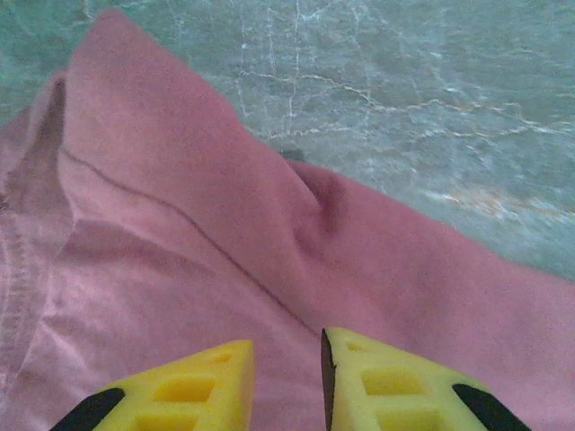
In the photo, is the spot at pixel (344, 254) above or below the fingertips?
In the photo, the spot at pixel (344, 254) is above the fingertips.
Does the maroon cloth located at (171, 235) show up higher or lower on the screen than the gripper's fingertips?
In the 2D image, the maroon cloth located at (171, 235) appears higher than the gripper's fingertips.
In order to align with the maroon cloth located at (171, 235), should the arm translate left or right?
I'd say left.
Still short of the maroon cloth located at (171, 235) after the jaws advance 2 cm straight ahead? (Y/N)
Y
